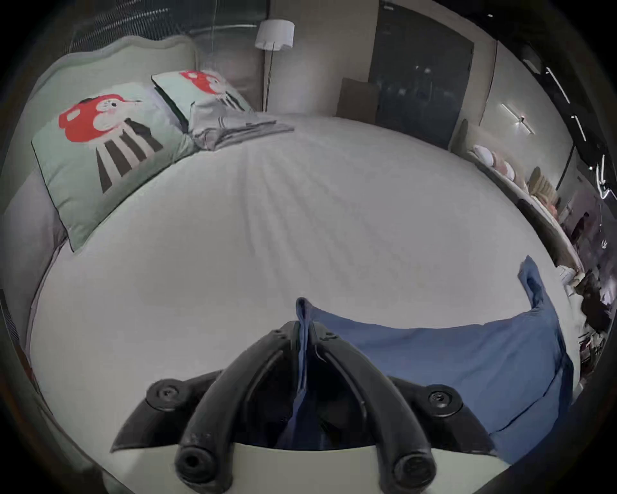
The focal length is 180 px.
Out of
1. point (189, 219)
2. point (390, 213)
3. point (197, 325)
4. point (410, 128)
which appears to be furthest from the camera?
point (410, 128)

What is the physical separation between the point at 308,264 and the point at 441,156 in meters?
0.97

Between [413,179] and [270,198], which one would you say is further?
[413,179]

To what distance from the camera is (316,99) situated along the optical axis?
1.89 metres

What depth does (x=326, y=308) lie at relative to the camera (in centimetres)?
15.8

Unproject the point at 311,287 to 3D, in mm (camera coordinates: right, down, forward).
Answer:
(3, 39, 172)

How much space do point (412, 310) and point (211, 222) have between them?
0.26 m

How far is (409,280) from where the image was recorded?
0.18 metres

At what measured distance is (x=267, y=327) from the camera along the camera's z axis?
0.14 meters

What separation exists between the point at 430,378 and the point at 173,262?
294 millimetres

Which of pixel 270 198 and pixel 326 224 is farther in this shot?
pixel 270 198

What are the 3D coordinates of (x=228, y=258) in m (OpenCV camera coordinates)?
(-0.086, 0.012, 0.185)

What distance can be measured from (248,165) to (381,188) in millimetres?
269

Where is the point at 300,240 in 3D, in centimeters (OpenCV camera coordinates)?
(-0.9, -0.8, 21.1)

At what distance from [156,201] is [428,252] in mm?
446

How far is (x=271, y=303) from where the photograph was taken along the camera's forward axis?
157mm

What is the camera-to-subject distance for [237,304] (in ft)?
0.50

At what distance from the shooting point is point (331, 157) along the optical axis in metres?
0.40

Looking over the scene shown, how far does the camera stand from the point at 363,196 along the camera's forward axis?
289mm

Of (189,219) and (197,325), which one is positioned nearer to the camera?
(197,325)

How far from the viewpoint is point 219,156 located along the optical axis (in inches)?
14.70

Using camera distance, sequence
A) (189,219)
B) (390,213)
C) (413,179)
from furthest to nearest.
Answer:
(413,179)
(390,213)
(189,219)

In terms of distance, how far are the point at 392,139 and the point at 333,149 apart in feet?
1.47
